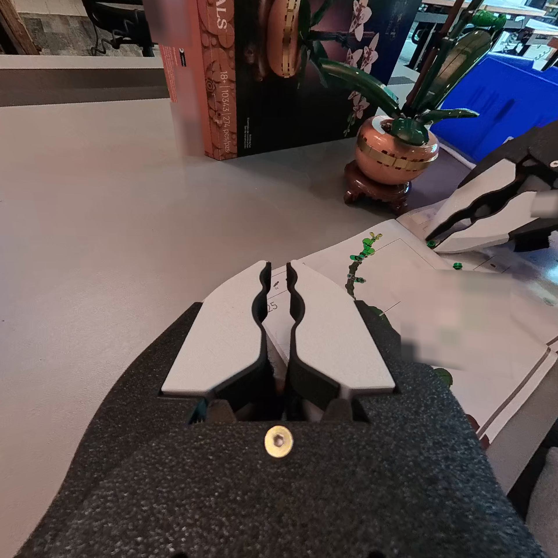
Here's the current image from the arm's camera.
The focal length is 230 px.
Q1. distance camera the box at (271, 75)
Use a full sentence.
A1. The distance between the lens and the box at (271, 75) is 24.7 cm.

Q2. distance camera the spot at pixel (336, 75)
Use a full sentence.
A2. The distance between the lens and the spot at pixel (336, 75) is 20.8 cm.

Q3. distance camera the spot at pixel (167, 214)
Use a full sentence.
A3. The distance between the lens and the spot at pixel (167, 214) is 22.5 cm.

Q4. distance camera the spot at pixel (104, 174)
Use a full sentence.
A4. The distance between the lens and the spot at pixel (104, 174) is 24.5 cm.

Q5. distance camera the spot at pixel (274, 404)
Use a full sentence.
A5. The distance between the lens and the spot at pixel (274, 404) is 14.4 cm.

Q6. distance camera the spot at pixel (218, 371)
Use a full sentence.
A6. The distance between the lens and the spot at pixel (218, 371) is 6.9 cm.

